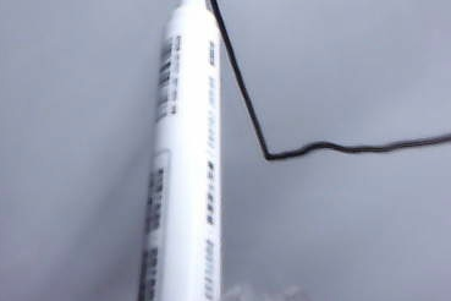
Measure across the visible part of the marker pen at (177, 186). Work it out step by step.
Real size ≈ 1.4 cm
Opposite edges: (149, 183), (221, 191)
Size in the image = √((221 - 149)² + (191 - 183)²) = 72 px
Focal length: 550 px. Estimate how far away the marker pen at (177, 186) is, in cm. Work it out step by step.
Distance = focal length · real size / size in the image = 550 · 1.4 / 72 = 10.7 cm
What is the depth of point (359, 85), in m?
0.17
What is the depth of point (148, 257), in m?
0.10
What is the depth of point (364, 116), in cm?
17.0
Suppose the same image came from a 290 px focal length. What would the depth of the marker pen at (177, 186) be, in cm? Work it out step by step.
Distance = focal length · real size / size in the image = 290 · 1.4 / 72 = 5.6 cm
